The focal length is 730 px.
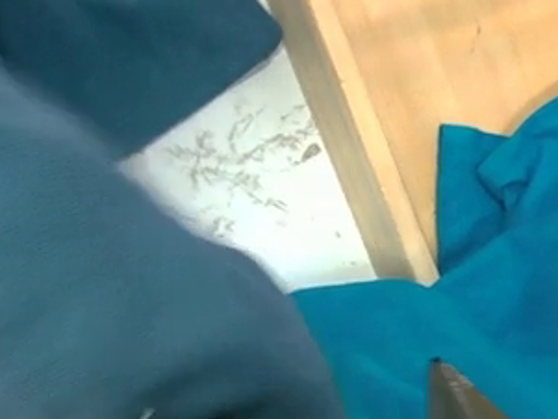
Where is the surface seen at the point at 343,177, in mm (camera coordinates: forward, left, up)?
(456, -41, 19)

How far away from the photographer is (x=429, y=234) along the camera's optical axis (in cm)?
47.6

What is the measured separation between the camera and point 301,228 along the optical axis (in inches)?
17.95

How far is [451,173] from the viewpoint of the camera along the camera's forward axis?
0.48 meters

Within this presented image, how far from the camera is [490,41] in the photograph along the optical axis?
499 mm

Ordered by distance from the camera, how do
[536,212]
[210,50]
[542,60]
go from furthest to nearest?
[542,60] > [536,212] > [210,50]

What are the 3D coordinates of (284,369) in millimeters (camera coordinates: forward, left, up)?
(128, -1, -29)

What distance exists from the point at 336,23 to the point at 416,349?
0.617ft

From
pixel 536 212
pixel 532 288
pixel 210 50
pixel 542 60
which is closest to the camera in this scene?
pixel 532 288

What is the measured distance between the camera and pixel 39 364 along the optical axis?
114mm

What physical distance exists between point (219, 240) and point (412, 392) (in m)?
0.20

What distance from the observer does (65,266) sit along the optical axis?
0.12 m

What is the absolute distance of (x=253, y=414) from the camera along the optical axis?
0.415 feet

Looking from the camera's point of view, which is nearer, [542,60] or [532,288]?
[532,288]

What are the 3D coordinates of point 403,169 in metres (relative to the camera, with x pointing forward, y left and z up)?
(0.473, -0.081, 0.025)

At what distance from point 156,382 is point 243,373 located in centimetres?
1.6

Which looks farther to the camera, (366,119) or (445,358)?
(366,119)

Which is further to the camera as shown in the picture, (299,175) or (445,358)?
(299,175)

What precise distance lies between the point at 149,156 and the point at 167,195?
0.02 metres

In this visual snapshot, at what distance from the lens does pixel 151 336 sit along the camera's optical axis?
118mm

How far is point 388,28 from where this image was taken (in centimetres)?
47.6

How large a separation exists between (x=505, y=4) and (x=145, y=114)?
26.0 cm

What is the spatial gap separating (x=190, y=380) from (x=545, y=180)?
41.0 centimetres
